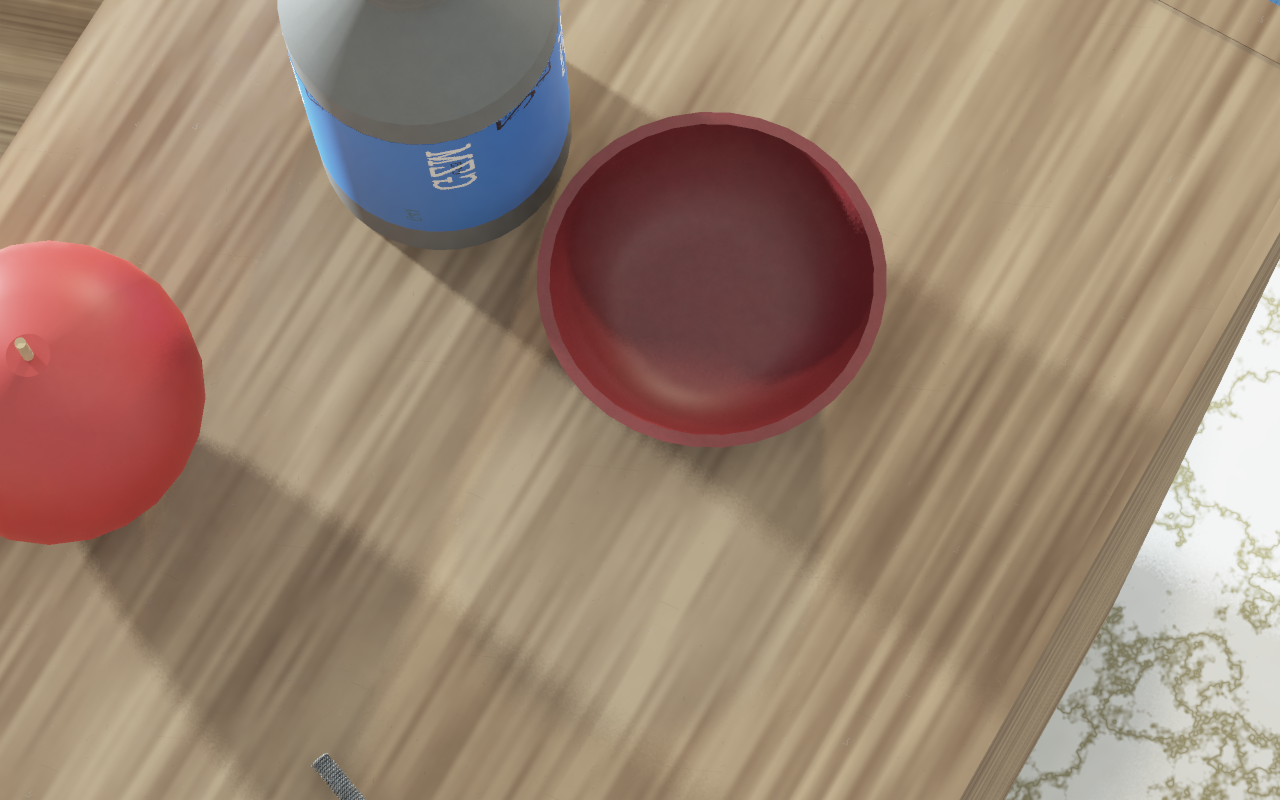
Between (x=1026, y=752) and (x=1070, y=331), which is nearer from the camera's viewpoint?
(x=1070, y=331)

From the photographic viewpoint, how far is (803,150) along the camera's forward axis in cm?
90.7

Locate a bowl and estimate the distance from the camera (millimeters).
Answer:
(711, 279), 920 millimeters

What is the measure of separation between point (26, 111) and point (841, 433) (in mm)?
648

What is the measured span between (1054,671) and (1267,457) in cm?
44.6

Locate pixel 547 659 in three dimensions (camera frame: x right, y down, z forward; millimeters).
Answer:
(-21, 60, 901)

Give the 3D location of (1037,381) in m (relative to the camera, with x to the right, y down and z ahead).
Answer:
(0.094, -0.004, 0.916)

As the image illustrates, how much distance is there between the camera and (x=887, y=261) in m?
0.924

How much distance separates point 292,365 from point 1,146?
0.647 m

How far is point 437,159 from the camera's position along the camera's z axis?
2.826ft

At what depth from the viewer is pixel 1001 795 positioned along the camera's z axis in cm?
139.5

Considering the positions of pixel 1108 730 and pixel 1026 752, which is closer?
pixel 1026 752

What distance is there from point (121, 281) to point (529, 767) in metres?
0.146

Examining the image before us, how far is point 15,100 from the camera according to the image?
58.04 inches

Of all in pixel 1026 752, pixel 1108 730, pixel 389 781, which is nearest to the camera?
pixel 389 781

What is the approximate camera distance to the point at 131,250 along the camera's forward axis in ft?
3.047

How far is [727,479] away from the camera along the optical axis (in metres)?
0.911

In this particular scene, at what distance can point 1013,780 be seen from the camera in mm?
1472
